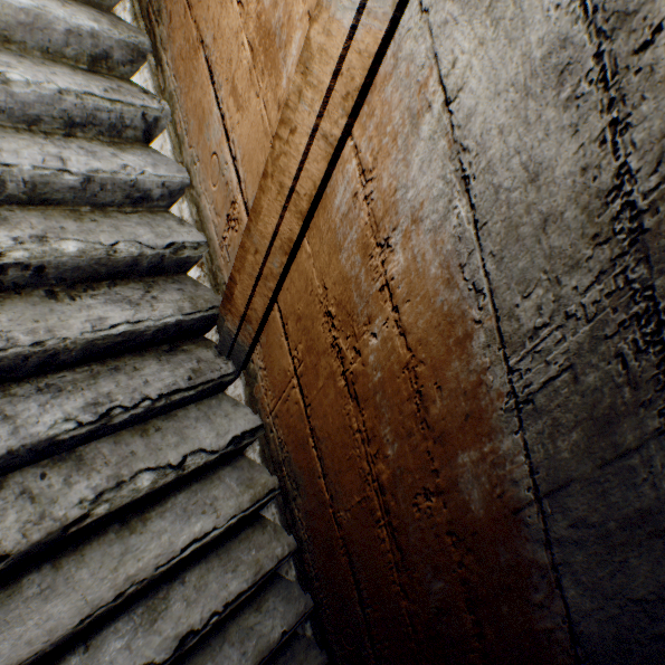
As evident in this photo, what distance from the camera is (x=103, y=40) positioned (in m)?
1.49

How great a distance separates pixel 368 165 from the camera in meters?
1.01

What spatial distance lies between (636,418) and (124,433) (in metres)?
1.58

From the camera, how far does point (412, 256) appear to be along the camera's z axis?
3.22ft

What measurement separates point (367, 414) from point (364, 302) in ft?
1.27

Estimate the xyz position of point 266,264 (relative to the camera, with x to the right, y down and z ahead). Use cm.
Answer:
(-25, -26, 135)

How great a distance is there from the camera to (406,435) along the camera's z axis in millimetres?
1132

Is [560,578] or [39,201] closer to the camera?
[560,578]

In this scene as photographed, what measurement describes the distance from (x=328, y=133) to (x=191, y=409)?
1.22 meters

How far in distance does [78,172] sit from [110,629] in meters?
1.66

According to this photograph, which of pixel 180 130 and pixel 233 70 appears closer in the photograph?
pixel 233 70

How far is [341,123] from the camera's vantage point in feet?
3.27

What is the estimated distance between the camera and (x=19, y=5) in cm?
128

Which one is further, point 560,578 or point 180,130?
point 180,130

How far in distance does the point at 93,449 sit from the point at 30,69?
4.61ft

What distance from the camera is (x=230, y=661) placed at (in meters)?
1.45

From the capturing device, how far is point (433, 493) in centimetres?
111

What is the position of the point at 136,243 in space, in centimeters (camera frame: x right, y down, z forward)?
(-80, -36, 144)

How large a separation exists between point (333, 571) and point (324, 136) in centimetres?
170

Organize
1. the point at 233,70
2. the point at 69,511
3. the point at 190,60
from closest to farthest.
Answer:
the point at 69,511
the point at 233,70
the point at 190,60

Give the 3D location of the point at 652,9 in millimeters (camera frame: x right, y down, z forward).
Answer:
(522, -528, 600)

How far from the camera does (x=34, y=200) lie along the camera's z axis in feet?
4.25

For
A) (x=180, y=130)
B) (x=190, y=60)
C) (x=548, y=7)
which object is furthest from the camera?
(x=180, y=130)
